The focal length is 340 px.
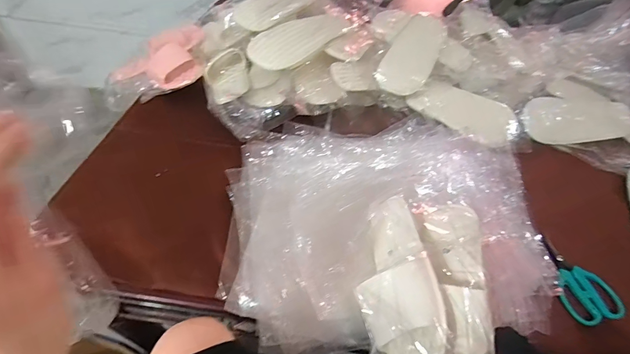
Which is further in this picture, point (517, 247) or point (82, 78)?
point (82, 78)

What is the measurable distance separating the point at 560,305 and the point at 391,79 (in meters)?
0.497

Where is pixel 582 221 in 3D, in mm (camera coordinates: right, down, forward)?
(520, 87, 620)

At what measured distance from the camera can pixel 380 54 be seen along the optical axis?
2.291ft

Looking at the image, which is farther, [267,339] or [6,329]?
[267,339]

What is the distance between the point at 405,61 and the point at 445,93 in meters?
0.107

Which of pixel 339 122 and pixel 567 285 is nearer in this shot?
pixel 567 285

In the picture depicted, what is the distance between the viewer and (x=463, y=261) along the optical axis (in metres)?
0.445

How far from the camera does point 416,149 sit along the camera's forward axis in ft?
1.916

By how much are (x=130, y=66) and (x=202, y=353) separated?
69.2 cm

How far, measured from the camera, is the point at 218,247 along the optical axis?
524 mm

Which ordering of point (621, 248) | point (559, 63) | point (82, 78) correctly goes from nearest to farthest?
1. point (621, 248)
2. point (559, 63)
3. point (82, 78)

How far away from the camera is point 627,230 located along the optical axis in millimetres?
554

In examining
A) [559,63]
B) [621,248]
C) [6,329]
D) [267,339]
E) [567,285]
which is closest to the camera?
[6,329]

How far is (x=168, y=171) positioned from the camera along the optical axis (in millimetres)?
627

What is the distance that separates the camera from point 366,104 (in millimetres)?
760

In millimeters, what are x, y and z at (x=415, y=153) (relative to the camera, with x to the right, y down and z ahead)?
(177, -42, 580)

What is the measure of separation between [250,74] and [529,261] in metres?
0.640

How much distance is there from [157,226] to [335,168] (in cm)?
29.5

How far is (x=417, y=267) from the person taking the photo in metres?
0.390

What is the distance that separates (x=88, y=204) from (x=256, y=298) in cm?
32.2

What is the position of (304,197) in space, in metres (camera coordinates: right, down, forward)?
(-0.016, 0.034, 0.546)

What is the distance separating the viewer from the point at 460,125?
0.678 m
